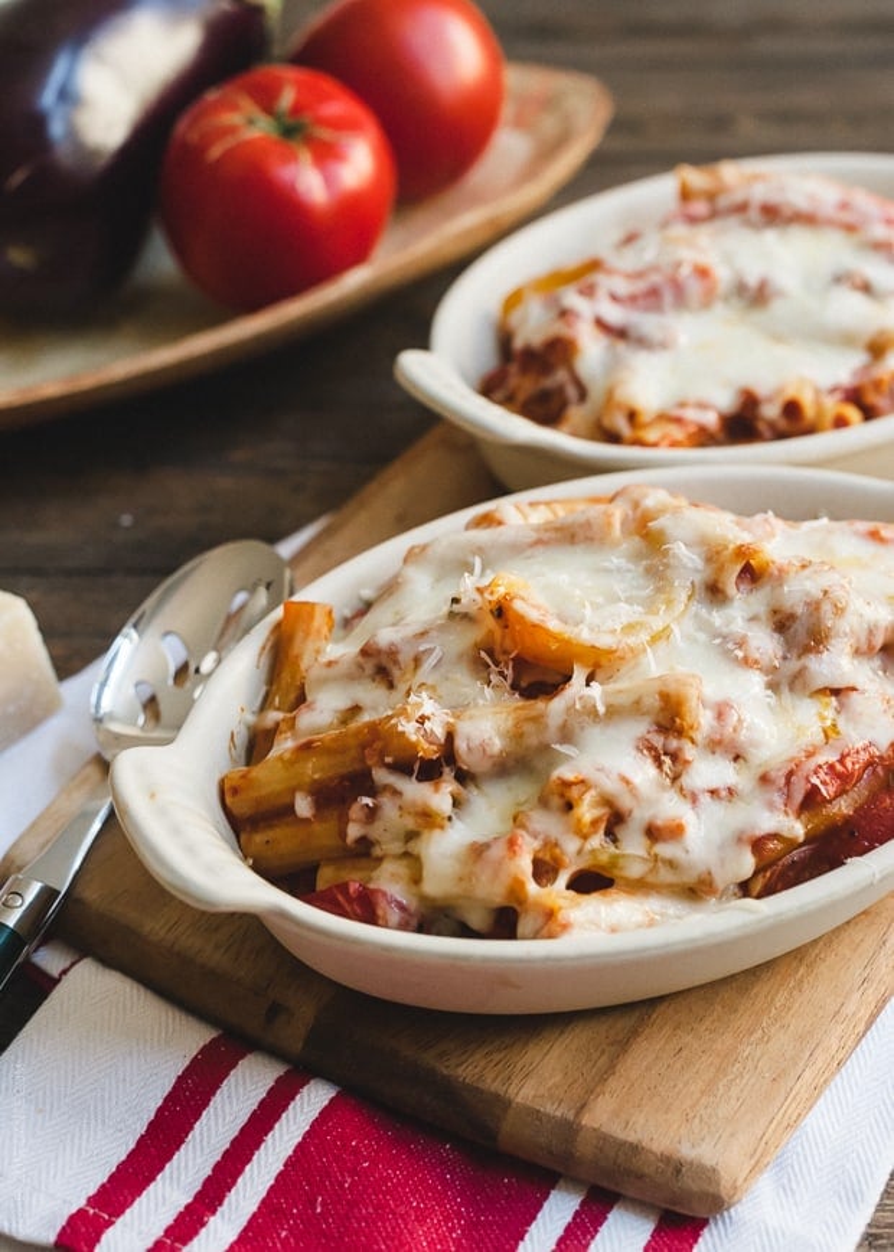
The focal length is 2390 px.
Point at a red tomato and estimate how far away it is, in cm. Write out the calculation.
Pixel: (276, 186)
Endpoints: (192, 279), (353, 97)
Size in the image = √((353 − 192)² + (279 − 97)²) = 243 px
Real size ≈ 7.8 cm
Distance from the camera = focal length × real size ÷ size in the image = 2390 × 7.8 ÷ 243 = 76.7 cm
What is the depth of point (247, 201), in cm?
75.8
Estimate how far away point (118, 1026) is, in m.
0.57
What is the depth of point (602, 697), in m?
0.55
